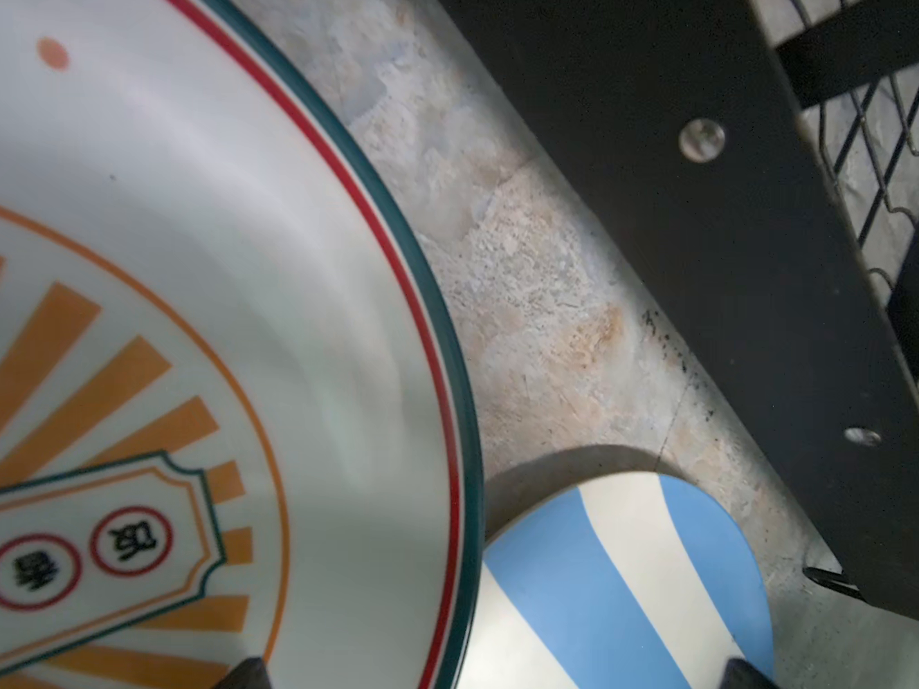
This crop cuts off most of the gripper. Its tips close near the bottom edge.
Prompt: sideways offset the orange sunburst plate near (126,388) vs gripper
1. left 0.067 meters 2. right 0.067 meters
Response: 1.

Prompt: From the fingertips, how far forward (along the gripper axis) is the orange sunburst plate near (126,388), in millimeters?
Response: 19 millimeters

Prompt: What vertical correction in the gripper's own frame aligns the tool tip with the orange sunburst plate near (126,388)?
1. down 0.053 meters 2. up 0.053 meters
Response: 2.

